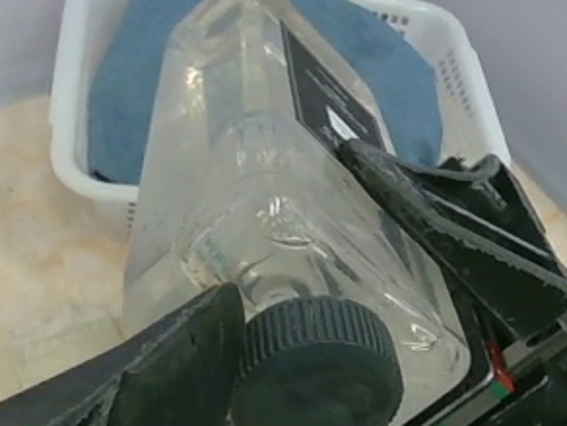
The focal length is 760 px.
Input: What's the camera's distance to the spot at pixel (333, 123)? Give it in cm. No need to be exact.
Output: I'd estimate 21 centimeters.
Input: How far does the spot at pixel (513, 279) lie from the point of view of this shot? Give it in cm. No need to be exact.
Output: Roughly 20 centimeters.
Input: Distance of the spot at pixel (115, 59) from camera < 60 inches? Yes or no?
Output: Yes.
